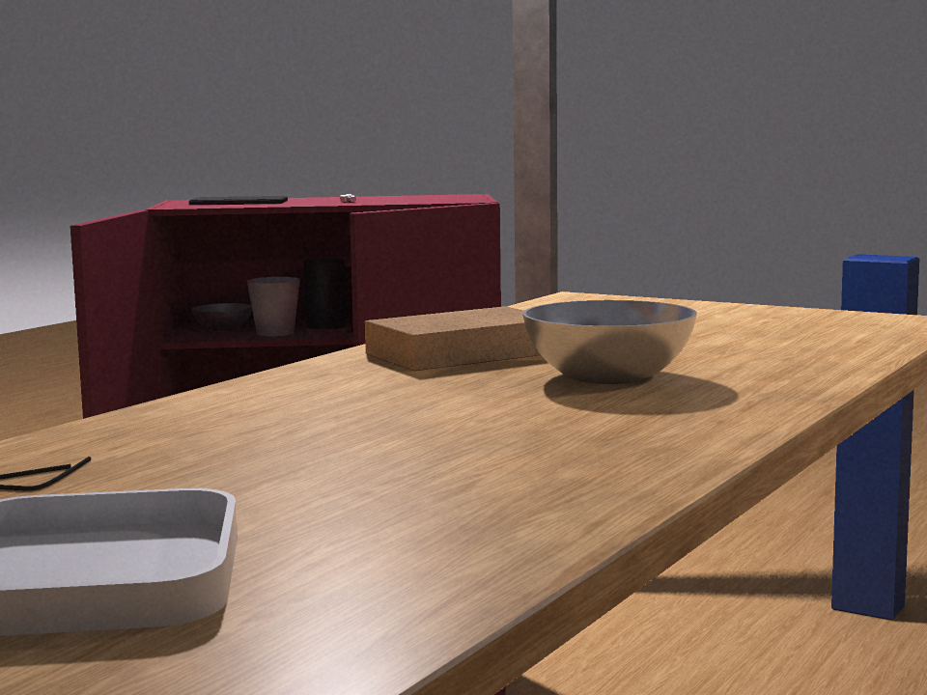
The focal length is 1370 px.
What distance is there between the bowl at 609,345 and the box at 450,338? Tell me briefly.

The distance is about 0.6 feet.

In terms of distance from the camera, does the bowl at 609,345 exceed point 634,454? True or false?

True.

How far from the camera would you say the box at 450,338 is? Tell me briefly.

Close to 4.1 feet.

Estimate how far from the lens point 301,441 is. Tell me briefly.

3.2 feet, roughly.

